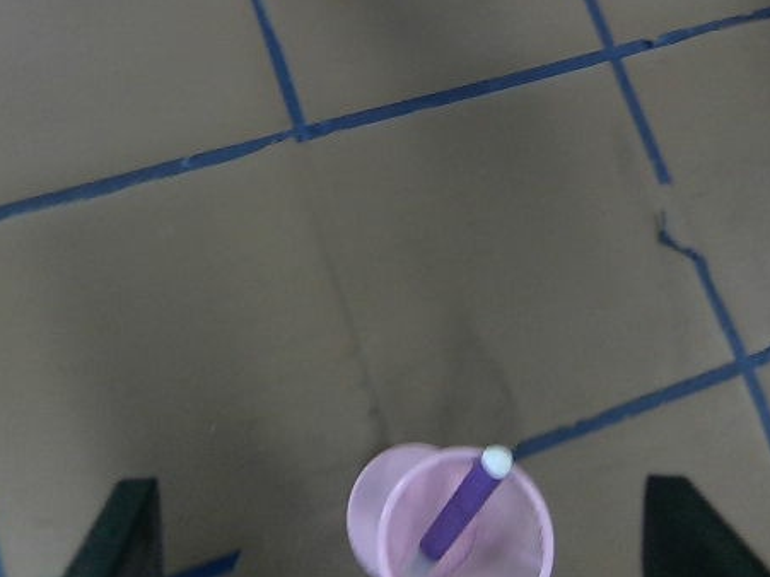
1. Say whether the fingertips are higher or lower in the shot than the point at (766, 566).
higher
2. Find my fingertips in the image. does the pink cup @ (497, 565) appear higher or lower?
lower
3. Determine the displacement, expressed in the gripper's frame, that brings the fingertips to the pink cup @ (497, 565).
72 mm right, 171 mm down, 258 mm forward
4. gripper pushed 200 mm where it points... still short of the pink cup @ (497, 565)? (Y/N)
Y
